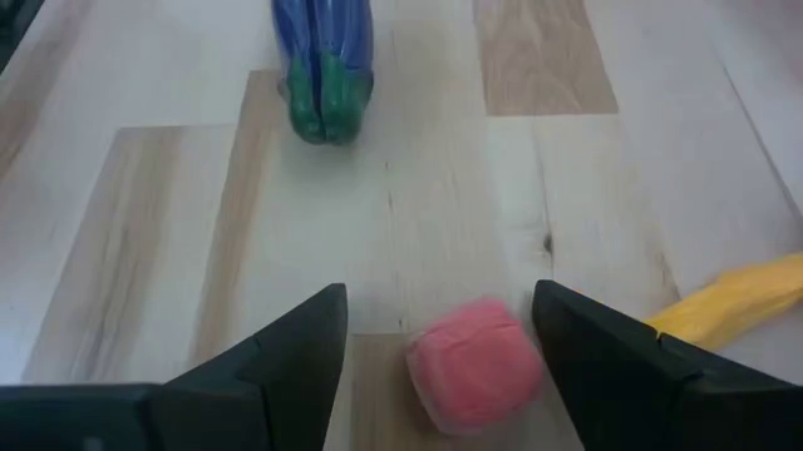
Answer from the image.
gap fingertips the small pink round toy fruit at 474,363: 2.8 centimeters
